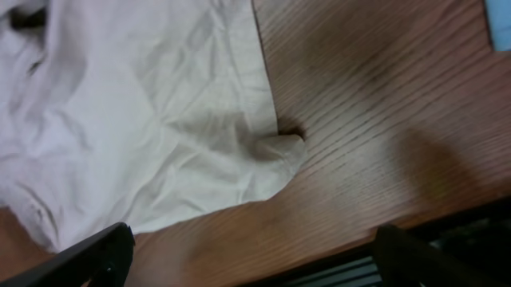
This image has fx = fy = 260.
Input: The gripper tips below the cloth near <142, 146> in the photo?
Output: yes
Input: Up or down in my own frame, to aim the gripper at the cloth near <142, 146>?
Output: down
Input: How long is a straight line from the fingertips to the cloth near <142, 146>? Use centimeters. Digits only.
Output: 26.7
